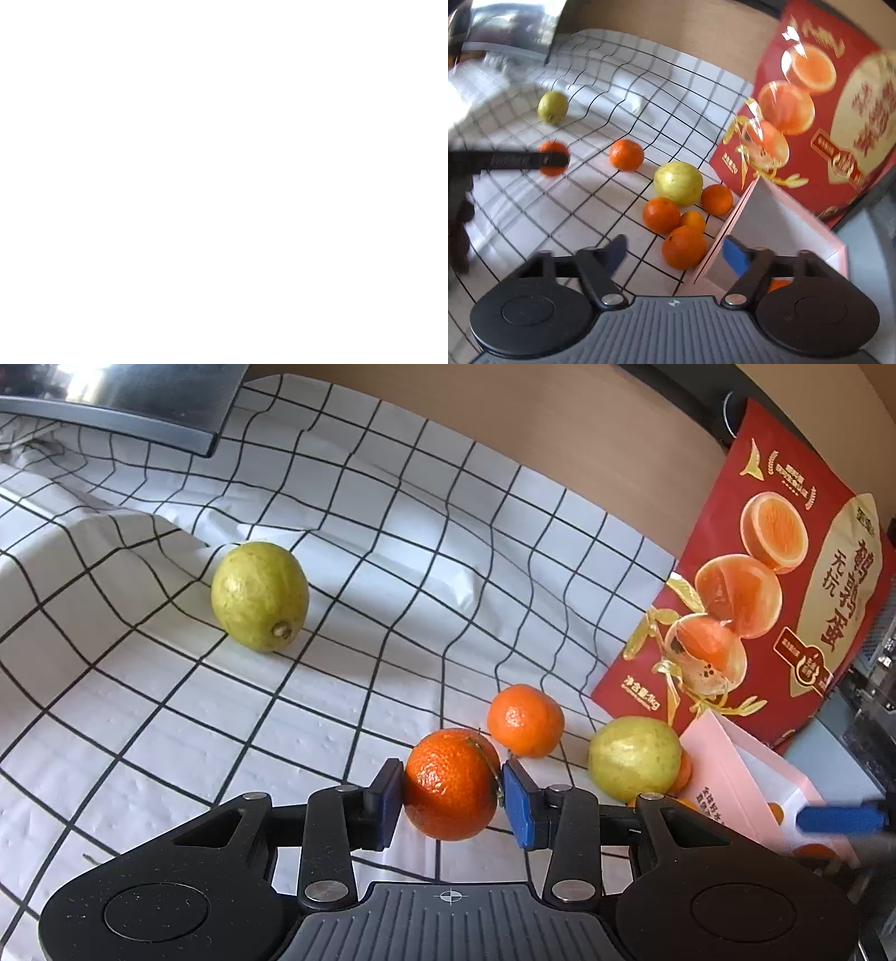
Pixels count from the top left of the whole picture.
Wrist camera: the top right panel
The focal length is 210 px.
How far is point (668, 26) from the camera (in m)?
0.317
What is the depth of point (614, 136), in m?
0.350
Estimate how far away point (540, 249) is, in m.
0.176
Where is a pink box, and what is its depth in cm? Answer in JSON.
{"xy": [778, 224], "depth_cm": 29.4}
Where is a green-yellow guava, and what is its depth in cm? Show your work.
Pixel: (678, 183)
Edges: (655, 171), (701, 194)
Apparent size = sqrt((701 - 655)^2 + (194 - 171)^2) = 51 px
Actual size ≈ 6.4 cm
Depth = focal length * actual size / apparent size = 210 * 6.4 / 51 = 26.4 cm
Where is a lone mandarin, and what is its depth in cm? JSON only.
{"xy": [626, 154], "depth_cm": 27.0}
